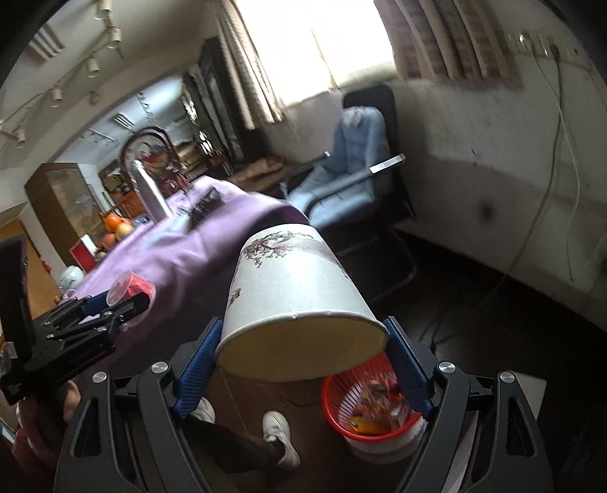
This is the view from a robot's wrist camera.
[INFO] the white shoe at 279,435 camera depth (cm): 64
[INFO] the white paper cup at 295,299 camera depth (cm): 9
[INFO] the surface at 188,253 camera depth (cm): 27
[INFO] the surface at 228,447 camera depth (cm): 36
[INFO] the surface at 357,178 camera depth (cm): 72
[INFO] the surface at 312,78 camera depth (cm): 99
